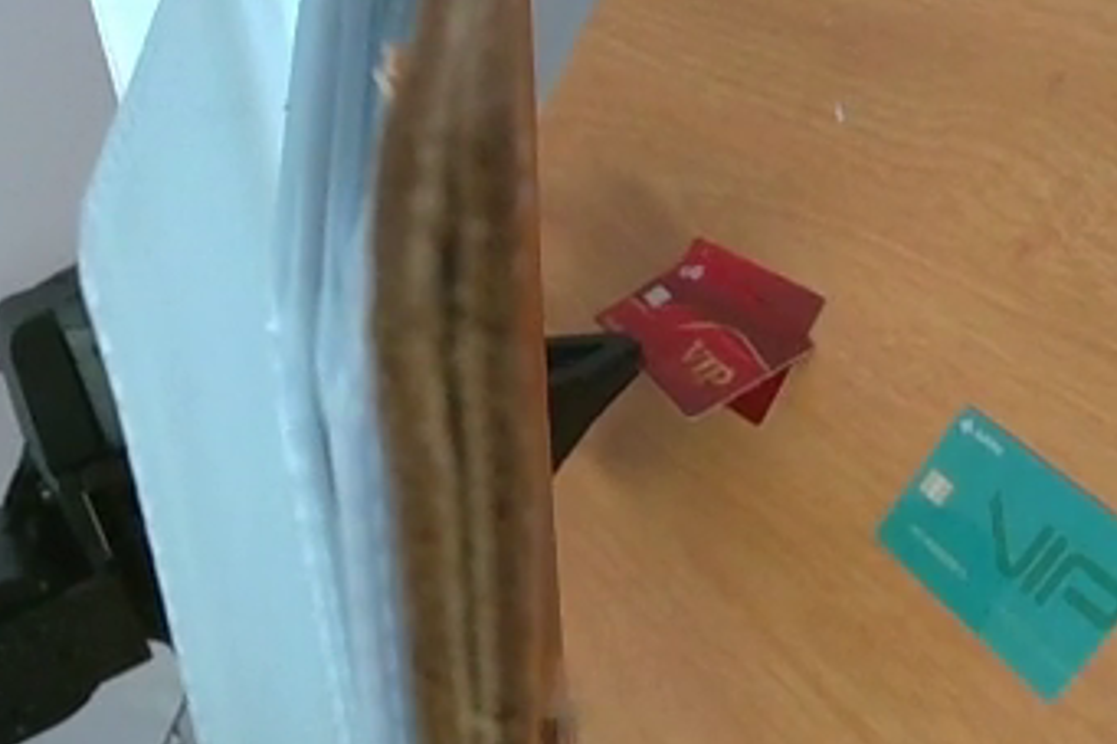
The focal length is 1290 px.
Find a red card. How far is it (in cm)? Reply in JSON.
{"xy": [719, 322], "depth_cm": 51.6}
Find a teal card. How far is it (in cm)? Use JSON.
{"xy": [1040, 568], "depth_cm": 38.1}
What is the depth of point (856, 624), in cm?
42.9
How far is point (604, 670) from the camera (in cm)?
52.4
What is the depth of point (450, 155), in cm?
5.9
